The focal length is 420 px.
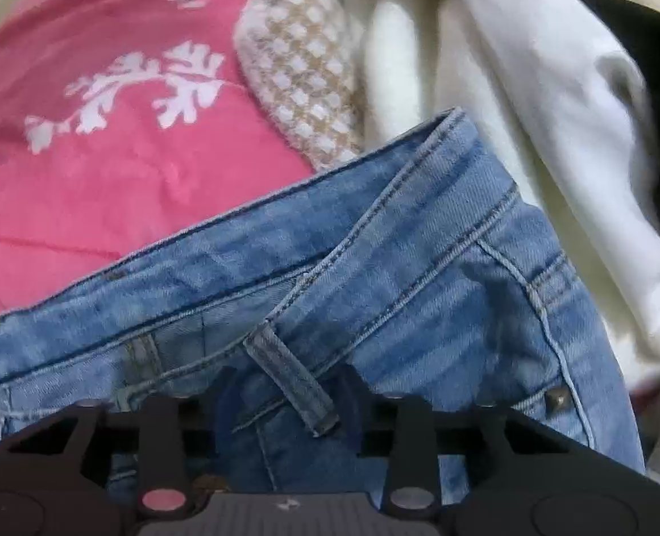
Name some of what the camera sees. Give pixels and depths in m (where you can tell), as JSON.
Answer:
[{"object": "waistband", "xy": [293, 284]}, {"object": "bedspread", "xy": [65, 142], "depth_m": 0.189}]

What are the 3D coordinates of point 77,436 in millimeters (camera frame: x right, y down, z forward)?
(-46, 32, 64)

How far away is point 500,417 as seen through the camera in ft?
0.271

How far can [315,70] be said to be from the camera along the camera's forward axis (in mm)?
196

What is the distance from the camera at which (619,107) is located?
120 millimetres

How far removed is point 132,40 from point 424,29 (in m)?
0.187

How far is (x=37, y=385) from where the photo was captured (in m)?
0.144

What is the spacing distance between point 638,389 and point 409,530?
202 mm

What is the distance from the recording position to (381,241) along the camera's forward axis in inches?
6.18

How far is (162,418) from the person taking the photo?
7.9 centimetres

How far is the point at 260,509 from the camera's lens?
54mm

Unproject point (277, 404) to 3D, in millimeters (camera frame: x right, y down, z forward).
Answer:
(-19, 52, 154)

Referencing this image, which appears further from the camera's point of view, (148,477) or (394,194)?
(394,194)

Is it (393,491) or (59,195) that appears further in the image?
(59,195)

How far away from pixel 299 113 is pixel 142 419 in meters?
0.169

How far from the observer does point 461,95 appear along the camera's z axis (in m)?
0.152

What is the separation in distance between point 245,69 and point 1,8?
64.1 cm

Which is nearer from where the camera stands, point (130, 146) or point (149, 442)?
point (149, 442)
